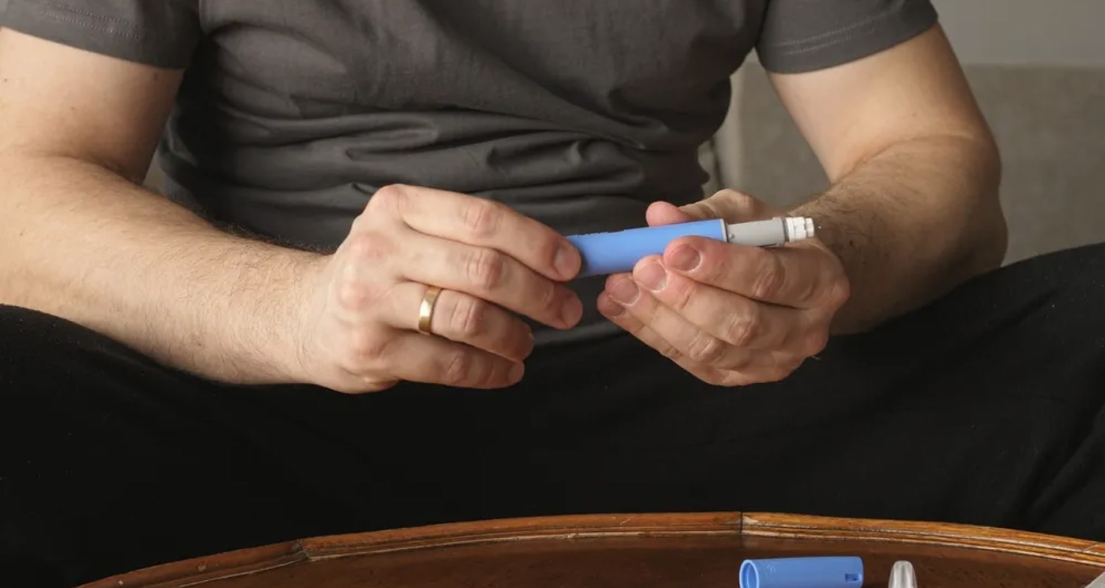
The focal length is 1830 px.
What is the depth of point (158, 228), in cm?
102.0
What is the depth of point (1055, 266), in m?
1.05
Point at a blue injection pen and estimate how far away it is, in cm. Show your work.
Position in the image: (659, 239)
Edges: (579, 252), (811, 223)
Size in the image = sqrt((811 - 579)**2 + (252 - 223)**2) = 234 px
True size ~ 10.8 cm
Distance = focal length * true size / size in the image = 1830 * 10.8 / 234 = 84.5 cm
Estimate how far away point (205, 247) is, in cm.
99.1
